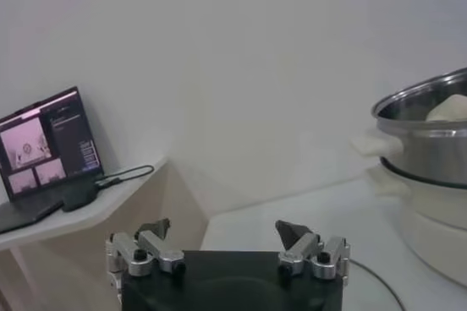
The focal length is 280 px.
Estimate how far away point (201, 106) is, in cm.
70.5
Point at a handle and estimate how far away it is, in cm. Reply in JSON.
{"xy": [375, 144], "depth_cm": 35.3}
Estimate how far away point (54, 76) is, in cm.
75.7
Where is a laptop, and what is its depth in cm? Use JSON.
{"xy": [40, 139], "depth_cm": 78.0}
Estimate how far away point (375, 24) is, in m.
0.589
